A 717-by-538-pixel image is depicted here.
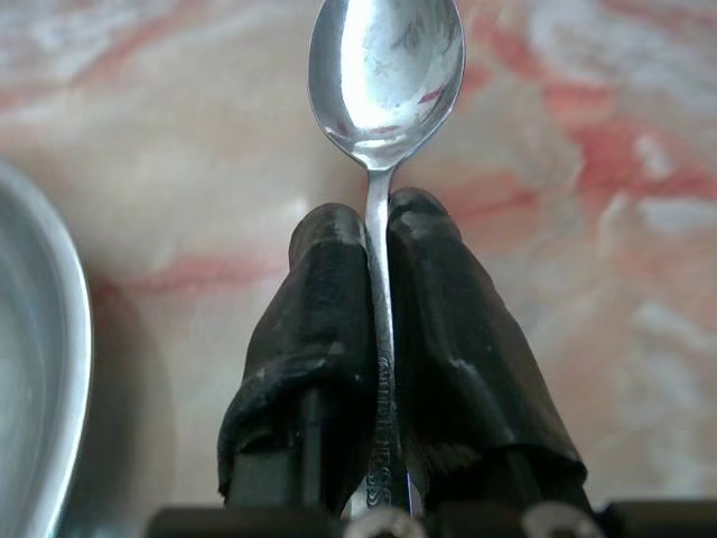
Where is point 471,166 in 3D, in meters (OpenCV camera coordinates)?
(0.042, -0.034, 0.166)

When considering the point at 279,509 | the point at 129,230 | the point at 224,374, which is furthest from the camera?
the point at 129,230

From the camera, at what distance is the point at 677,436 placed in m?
0.109

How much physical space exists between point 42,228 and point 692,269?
185 mm

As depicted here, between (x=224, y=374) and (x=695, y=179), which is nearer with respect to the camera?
(x=224, y=374)

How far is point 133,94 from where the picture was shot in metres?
0.191

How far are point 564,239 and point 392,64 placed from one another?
0.079 m

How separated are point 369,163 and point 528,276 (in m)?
0.062

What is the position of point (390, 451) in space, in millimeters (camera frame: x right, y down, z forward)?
(5, 30, 70)

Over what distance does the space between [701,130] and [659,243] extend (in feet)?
0.230

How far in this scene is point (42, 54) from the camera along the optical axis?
20.9 cm

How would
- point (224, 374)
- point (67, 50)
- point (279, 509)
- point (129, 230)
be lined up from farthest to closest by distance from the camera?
point (67, 50) > point (129, 230) > point (224, 374) > point (279, 509)

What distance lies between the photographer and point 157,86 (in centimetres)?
19.4

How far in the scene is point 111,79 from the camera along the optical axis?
199 mm

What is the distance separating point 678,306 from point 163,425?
14.6cm

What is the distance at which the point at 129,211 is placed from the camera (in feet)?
0.496

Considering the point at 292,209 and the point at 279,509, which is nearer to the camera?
the point at 279,509

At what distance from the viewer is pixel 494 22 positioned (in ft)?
0.753

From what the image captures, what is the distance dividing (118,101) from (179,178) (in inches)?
2.39

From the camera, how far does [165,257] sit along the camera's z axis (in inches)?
5.50

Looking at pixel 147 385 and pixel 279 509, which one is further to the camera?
pixel 147 385

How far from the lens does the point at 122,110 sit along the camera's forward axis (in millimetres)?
185

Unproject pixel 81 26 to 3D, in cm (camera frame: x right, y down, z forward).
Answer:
(-13.6, -11.5, 22.4)
